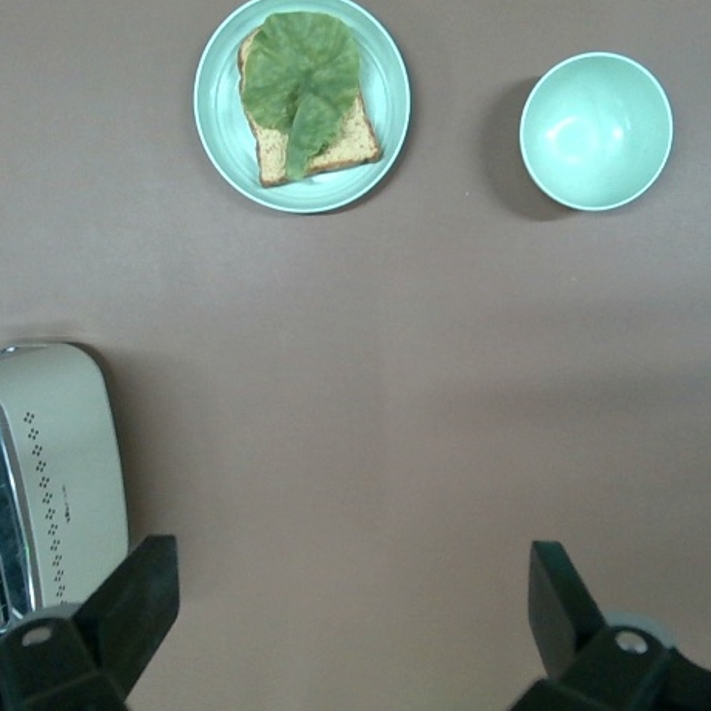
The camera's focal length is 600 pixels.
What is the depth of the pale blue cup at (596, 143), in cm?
52.0
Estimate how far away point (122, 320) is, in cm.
59.6
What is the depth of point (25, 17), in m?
0.555
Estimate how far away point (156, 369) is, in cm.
60.4
